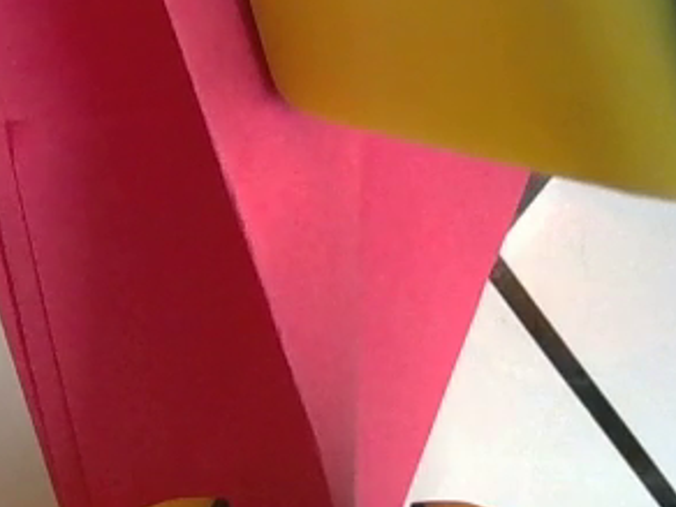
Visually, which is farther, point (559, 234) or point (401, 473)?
point (559, 234)

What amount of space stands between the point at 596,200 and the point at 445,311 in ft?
0.12

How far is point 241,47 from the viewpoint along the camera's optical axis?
0.293 feet

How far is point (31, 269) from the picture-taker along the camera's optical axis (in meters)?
0.10

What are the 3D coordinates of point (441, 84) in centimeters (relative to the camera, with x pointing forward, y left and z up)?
(6.4, -0.7, 1.2)

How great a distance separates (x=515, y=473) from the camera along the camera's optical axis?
0.13 m

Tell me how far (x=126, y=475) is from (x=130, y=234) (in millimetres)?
25

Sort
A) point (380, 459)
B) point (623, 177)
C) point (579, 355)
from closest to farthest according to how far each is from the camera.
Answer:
point (623, 177) → point (380, 459) → point (579, 355)

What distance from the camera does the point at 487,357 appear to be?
0.13 meters

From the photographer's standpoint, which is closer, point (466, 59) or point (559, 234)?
point (466, 59)

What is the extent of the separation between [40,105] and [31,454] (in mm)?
36

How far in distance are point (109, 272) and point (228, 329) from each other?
0.01 meters

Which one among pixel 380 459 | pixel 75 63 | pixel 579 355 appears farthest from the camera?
pixel 579 355

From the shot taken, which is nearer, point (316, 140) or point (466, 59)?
point (466, 59)

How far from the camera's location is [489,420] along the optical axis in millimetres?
126

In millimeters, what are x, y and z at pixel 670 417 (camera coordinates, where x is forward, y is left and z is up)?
(145, -52, -25)

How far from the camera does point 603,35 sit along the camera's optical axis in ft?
0.17

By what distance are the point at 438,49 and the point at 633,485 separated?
9.8 cm

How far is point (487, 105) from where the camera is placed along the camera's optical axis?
60 mm

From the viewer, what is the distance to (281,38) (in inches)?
3.21

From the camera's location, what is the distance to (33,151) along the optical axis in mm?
94

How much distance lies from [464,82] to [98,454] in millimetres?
57

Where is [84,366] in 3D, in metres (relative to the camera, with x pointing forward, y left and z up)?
(0.094, 0.026, -0.012)
